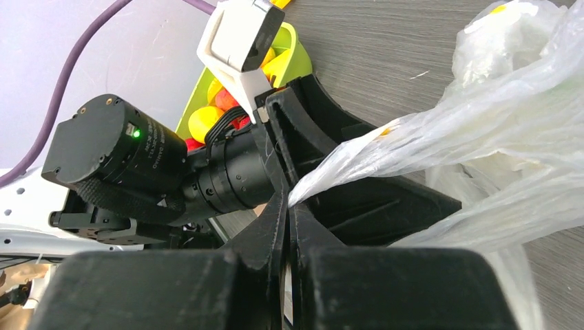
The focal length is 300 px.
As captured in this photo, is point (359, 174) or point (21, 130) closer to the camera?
point (359, 174)

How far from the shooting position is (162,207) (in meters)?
0.201

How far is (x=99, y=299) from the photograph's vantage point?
31 millimetres

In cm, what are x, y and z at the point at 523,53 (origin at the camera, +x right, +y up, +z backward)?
(12.5, 6.1, -16.0)

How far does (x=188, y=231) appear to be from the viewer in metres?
0.545

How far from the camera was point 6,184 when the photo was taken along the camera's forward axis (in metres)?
0.244

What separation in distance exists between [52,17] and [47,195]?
1.583 feet

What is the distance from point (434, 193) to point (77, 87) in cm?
70.0

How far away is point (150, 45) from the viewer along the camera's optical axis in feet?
2.106

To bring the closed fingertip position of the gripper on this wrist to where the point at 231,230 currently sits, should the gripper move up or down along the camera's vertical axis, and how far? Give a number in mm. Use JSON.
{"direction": "down", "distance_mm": 103}

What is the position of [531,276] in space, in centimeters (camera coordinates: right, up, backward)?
(20.6, -9.6, -25.5)

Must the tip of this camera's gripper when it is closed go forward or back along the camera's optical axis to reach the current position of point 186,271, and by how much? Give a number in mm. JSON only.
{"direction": "back", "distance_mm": 117}

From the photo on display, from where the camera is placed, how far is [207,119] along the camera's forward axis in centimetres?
55.5

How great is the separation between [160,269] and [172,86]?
752mm

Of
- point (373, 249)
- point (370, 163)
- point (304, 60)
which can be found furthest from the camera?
point (304, 60)

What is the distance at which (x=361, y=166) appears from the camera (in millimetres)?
134

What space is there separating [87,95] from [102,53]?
92mm

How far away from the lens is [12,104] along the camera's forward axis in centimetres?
55.5

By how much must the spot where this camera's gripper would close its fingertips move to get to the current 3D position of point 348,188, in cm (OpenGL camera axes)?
(3.2, 0.5, -1.1)

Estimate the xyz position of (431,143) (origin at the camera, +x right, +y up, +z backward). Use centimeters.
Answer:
(6.2, 1.0, -13.3)

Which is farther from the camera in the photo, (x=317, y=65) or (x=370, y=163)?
(x=317, y=65)

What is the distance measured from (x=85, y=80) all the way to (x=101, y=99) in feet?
1.811

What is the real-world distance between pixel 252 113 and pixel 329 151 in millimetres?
55

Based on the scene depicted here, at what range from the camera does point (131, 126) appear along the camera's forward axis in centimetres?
16.1

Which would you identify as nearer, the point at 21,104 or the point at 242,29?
the point at 242,29

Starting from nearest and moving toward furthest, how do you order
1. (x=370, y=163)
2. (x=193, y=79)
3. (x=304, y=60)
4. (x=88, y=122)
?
(x=370, y=163) < (x=88, y=122) < (x=304, y=60) < (x=193, y=79)

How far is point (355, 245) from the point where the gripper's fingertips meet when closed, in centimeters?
5.1
